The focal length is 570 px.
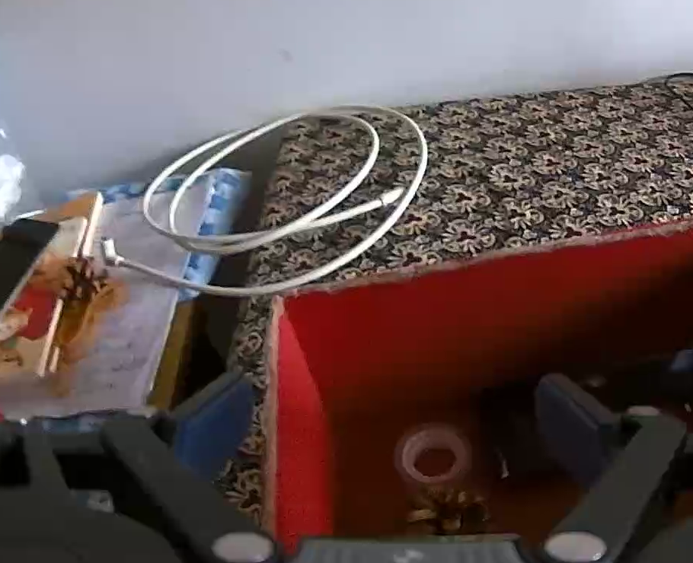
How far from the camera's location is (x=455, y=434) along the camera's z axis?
0.304 metres

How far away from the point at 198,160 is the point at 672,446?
613 millimetres

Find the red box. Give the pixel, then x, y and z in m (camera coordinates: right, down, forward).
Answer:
(546, 287), at (0.096, 0.004, 0.261)

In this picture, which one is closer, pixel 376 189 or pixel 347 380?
pixel 347 380

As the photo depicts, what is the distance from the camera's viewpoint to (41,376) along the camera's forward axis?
40.9 cm

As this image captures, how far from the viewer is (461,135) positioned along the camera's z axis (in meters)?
0.539

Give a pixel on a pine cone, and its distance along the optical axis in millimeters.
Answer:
(447, 514), 255 millimeters

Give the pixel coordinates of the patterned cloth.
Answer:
(585,150)

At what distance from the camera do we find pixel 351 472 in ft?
1.017

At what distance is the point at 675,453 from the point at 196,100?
2.045 ft

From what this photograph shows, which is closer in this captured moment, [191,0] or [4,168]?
[191,0]

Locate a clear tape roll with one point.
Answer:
(432,455)

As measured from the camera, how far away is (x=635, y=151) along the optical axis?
0.475m

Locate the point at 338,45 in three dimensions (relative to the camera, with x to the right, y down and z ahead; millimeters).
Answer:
(-12, -249, 565)

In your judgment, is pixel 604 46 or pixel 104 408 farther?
pixel 604 46

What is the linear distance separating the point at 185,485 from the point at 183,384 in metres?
0.364

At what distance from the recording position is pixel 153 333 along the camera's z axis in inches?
17.05

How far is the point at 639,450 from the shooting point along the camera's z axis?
0.260 feet

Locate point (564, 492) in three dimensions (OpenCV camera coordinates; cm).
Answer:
(11.2, 11.4, 27.1)

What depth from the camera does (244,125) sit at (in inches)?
24.88

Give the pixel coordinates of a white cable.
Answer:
(302, 195)

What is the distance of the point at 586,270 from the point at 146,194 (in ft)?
1.504
